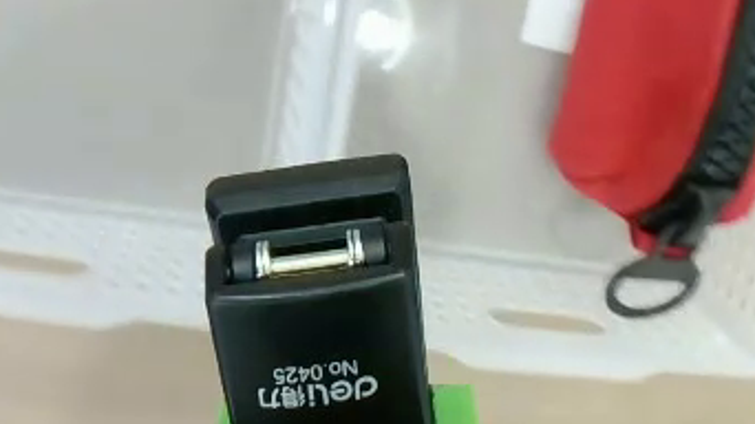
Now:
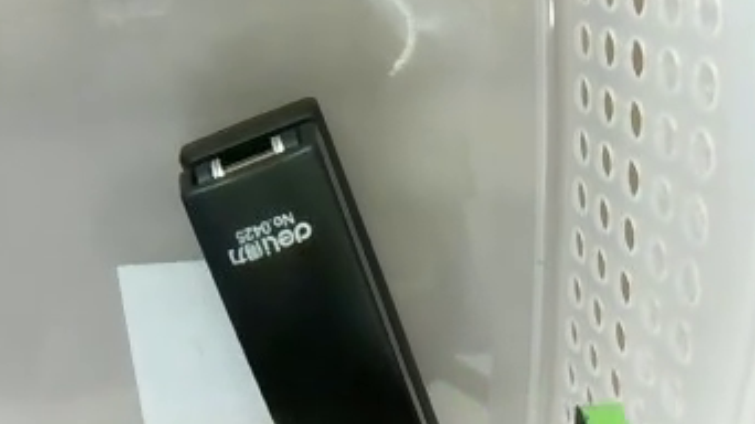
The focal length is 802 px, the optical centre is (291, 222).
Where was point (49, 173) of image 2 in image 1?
out of view
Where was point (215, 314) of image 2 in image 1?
out of view
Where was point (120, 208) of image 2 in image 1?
out of view
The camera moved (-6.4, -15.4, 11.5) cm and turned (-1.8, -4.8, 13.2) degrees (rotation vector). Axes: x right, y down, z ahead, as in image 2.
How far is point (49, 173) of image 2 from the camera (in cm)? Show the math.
Match in image 1: out of view, so can't triangulate
Depth by eye: about 18.2 cm
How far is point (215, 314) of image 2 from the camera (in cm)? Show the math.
Match in image 1: out of view, so can't triangulate
Depth by eye: about 19.7 cm
